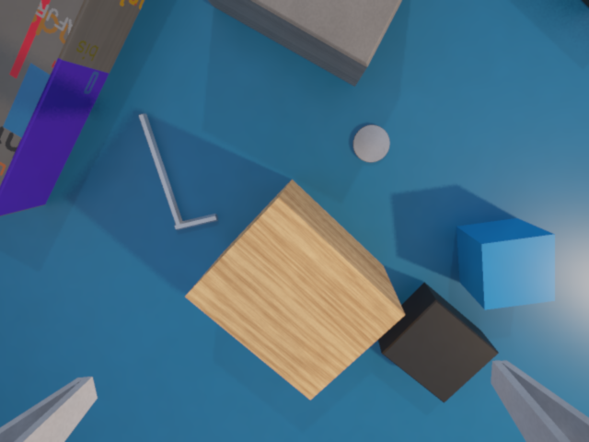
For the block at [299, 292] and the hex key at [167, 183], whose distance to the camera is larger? the hex key
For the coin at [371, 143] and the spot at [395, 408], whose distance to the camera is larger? the spot at [395, 408]
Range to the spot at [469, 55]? 6.7 inches
